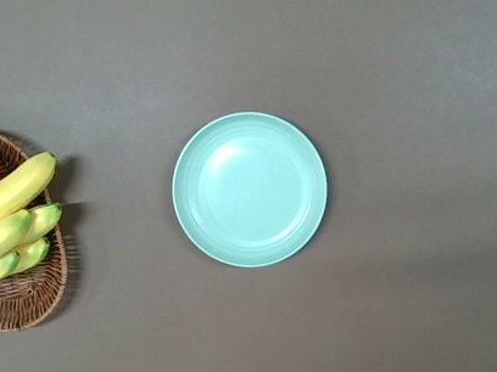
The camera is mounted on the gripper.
width across the round mint-green plate (centimeters):
19.7
range to the round mint-green plate (centimeters):
62.3
